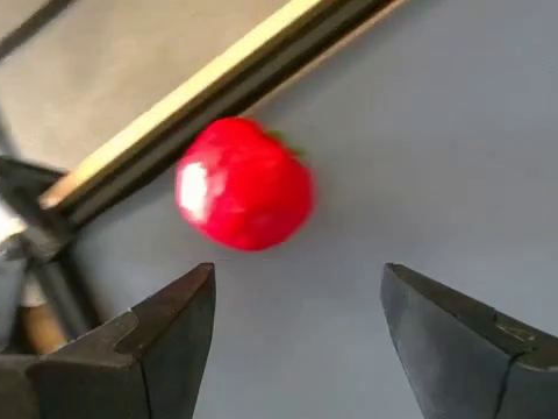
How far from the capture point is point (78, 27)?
1.14m

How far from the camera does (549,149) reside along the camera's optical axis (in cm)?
21.2

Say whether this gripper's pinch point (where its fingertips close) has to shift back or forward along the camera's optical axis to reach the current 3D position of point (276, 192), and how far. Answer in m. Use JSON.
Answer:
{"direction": "forward", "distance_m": 0.069}

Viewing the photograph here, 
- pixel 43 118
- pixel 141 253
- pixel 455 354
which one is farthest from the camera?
pixel 43 118

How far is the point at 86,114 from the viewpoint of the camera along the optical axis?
1.11 meters

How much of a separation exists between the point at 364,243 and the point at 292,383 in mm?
96

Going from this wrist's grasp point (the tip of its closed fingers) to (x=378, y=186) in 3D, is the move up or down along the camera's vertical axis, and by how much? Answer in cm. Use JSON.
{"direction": "up", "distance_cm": 3.4}

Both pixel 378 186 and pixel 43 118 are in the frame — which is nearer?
pixel 378 186

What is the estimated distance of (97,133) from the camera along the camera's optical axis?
109.9 centimetres

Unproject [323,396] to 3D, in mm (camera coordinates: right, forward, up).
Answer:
(27, 225, -112)

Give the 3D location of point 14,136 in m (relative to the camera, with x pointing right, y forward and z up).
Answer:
(-0.839, 1.157, 0.231)

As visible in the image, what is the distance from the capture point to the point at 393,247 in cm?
22.4

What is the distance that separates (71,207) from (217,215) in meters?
0.12

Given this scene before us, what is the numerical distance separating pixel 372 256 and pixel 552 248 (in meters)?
0.10

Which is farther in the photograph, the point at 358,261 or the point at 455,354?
the point at 358,261

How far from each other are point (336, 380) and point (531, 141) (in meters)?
0.18

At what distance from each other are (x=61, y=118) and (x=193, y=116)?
1107mm

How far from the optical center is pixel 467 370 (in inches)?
2.69

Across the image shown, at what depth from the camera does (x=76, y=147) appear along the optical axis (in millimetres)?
1112

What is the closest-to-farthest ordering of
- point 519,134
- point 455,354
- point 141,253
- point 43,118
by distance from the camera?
1. point 455,354
2. point 519,134
3. point 141,253
4. point 43,118

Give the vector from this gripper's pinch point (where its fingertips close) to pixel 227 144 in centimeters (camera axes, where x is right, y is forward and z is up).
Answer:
(-3.1, 7.2, 5.1)

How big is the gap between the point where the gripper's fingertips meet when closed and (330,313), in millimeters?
128

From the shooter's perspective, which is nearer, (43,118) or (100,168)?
(100,168)

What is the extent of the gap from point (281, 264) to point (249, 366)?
2.64 inches

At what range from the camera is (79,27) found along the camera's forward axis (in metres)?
1.14

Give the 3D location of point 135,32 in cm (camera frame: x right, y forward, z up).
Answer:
(-41.9, 108.2, 51.6)

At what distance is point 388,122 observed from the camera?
23.0cm
